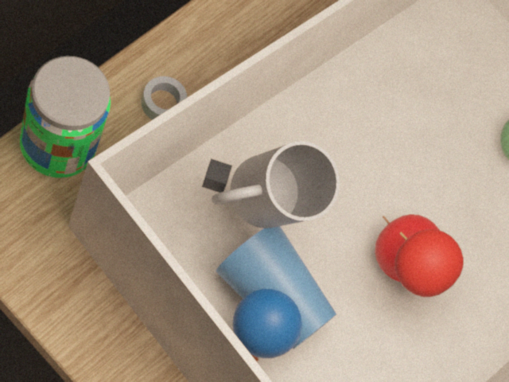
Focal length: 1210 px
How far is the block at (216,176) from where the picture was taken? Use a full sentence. The distance from the camera to the block at (216,176) is 3.8 feet.
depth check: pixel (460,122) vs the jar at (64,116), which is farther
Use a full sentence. For pixel (460,122) versus the jar at (64,116), the deeper object is pixel (460,122).
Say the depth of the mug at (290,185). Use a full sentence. The camera is separated from the mug at (290,185) by 4.0 feet.
